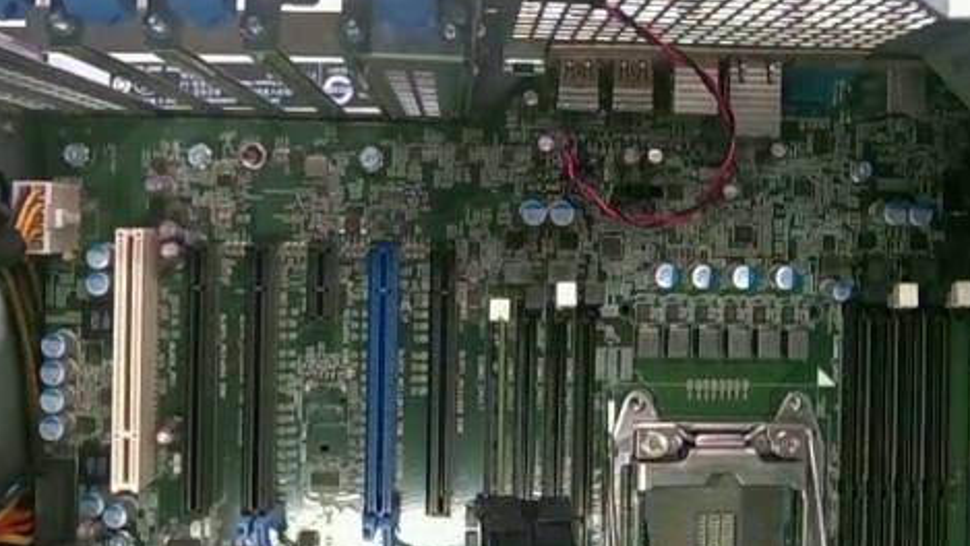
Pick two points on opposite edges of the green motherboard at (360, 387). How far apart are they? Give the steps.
Actual size ≈ 27.0 cm
Endpoints: (69, 399), (848, 369)
Size in the image = √((848 − 69)² + (399 − 369)²) = 780 px
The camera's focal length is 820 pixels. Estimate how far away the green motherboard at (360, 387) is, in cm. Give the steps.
Distance from the camera = focal length × actual size ÷ size in the image = 820 × 27.0 ÷ 780 = 28.4 cm
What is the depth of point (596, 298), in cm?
26.4
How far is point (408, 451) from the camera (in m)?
0.279
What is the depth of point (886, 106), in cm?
26.5
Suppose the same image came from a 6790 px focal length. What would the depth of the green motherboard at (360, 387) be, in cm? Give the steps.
Distance from the camera = focal length × actual size ÷ size in the image = 6790 × 27.0 ÷ 780 = 235.0 cm
